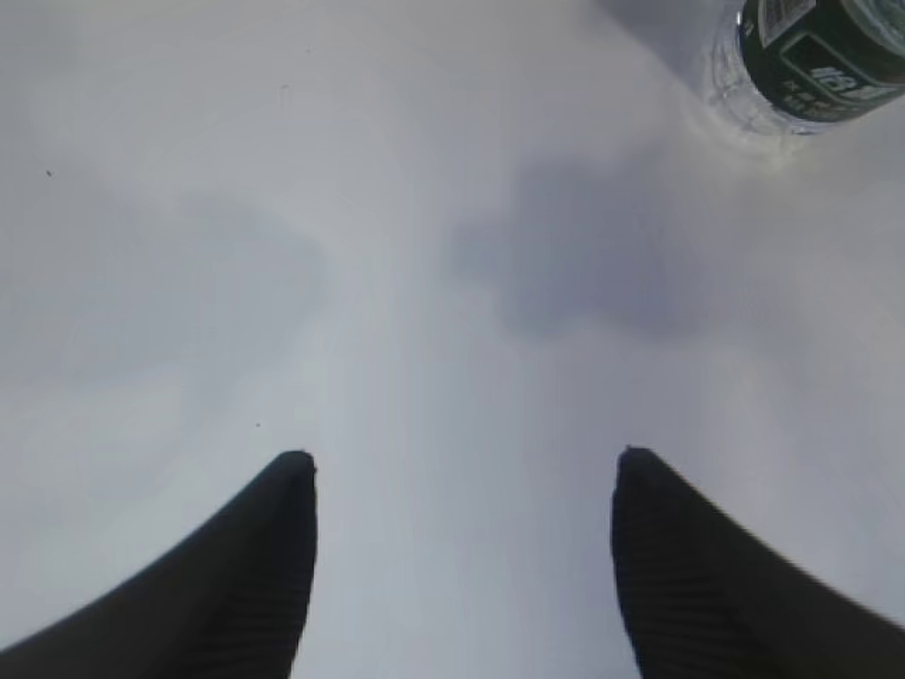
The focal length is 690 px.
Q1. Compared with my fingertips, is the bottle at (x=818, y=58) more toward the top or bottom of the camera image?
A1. top

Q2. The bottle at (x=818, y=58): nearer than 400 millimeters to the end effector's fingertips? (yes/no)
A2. yes

